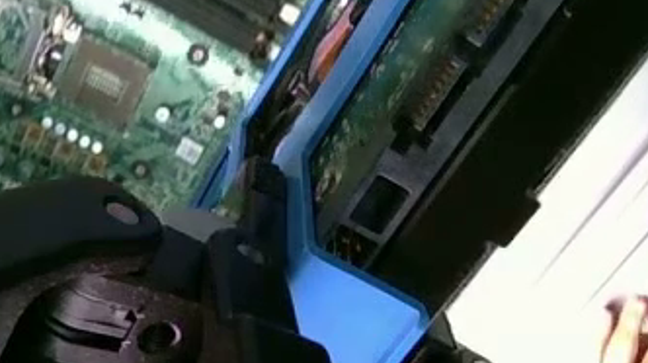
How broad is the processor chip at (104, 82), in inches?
It's about 1.6 in across.
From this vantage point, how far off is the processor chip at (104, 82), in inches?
Somewhere near 16.4 in.
